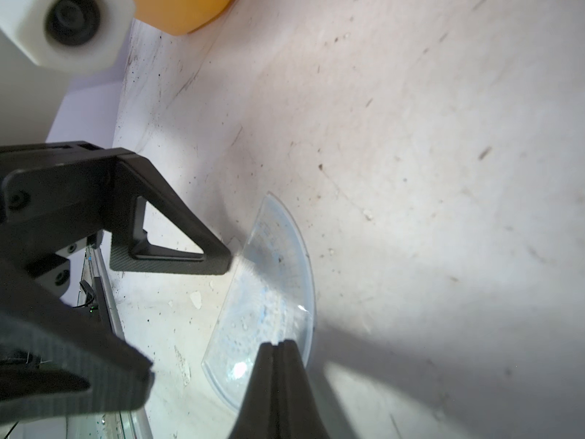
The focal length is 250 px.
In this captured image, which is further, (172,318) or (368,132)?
(172,318)

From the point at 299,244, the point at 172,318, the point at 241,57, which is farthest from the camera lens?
the point at 172,318

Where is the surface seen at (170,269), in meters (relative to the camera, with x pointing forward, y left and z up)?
(0.143, 0.074, -0.028)

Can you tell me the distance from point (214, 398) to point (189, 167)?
0.483 ft

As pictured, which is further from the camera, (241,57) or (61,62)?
(241,57)

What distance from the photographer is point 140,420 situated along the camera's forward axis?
0.221 meters

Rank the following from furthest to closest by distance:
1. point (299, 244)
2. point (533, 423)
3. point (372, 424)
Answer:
1. point (299, 244)
2. point (372, 424)
3. point (533, 423)

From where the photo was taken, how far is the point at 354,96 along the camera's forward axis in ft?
0.298

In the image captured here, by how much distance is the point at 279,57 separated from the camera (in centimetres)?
12.3

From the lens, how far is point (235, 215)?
141mm

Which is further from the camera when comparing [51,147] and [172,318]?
[172,318]

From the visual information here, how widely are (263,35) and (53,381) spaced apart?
0.165 meters

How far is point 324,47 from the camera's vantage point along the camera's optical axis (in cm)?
10.2

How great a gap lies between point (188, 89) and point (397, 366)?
0.231 meters

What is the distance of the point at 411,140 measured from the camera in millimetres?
76

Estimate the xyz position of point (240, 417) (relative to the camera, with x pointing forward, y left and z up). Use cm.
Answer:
(6.2, 1.3, -4.7)

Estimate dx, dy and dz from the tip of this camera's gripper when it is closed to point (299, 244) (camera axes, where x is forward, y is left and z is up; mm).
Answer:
(9, -9, 39)

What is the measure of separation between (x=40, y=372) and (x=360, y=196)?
0.380 ft

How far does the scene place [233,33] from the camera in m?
0.159

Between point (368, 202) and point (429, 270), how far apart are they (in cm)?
2.6

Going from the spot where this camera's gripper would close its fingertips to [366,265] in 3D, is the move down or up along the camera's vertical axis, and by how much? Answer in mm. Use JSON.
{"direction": "up", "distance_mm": 35}

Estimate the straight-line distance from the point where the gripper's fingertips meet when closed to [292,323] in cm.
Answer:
1.3

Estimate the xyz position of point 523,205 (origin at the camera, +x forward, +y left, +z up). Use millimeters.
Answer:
(59, -52, 3)

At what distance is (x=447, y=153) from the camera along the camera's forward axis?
7.0cm

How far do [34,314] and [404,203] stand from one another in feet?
0.345

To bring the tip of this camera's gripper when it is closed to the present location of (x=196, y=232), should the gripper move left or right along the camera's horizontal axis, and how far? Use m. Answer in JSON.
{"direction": "left", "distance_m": 0.047}

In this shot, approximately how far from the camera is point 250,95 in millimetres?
139
